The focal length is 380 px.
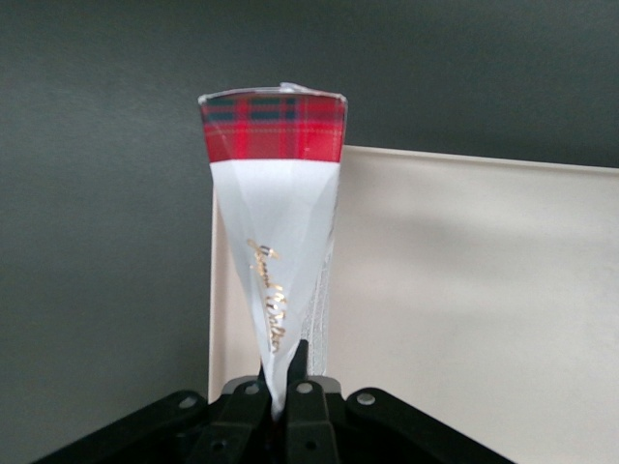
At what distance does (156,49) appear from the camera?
0.254 m

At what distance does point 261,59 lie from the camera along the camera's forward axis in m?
0.258

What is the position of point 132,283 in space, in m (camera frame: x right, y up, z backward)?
(-0.137, -0.035, -0.284)

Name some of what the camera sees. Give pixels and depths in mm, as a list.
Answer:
- red cookie box (277, 243): 117 mm

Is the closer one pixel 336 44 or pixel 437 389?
pixel 336 44

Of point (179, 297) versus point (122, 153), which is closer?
point (122, 153)

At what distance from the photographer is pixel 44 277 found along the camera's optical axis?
0.280 meters

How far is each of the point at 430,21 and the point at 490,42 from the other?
45mm

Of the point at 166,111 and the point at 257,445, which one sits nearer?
the point at 257,445

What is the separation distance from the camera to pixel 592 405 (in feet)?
1.031

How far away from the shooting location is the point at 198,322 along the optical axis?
0.956 feet

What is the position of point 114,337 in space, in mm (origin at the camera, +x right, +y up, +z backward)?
(-154, -79, -291)

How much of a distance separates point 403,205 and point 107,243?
0.221 m

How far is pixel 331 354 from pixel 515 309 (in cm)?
15.1

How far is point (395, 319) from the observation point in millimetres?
294

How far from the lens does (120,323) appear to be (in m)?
0.289

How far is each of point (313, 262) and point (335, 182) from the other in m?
0.026

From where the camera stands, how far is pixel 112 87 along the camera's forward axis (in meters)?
0.258
